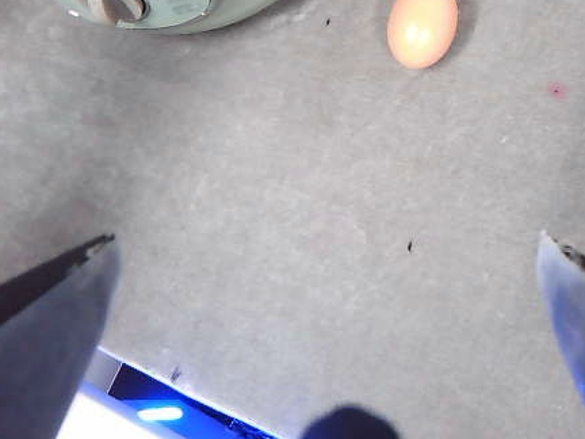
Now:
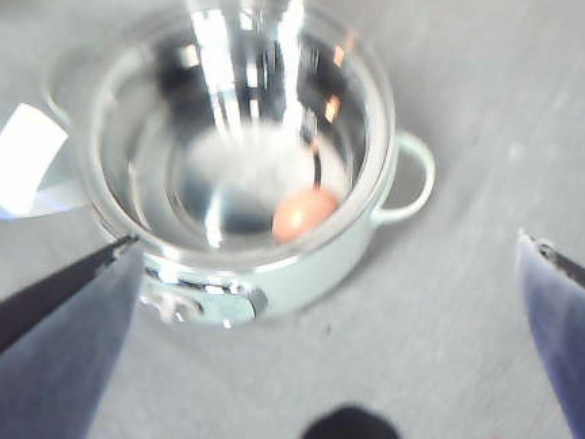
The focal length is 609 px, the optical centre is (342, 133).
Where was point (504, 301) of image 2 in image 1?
out of view
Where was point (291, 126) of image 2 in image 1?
out of view
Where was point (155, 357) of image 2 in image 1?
[143, 96]
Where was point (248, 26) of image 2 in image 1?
out of view
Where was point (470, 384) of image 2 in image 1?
[511, 34]
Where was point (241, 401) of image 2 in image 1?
[244, 117]
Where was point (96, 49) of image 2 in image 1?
out of view
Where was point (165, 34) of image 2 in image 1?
out of view
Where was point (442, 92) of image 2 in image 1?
out of view
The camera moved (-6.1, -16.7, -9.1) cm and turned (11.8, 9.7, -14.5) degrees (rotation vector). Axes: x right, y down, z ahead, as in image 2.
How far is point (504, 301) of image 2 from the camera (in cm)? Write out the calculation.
Same point in image 1: out of view, so can't triangulate
Depth by eye: about 53.9 cm
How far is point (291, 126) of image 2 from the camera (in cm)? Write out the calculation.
Same point in image 1: out of view, so can't triangulate
Depth by eye: about 56.6 cm
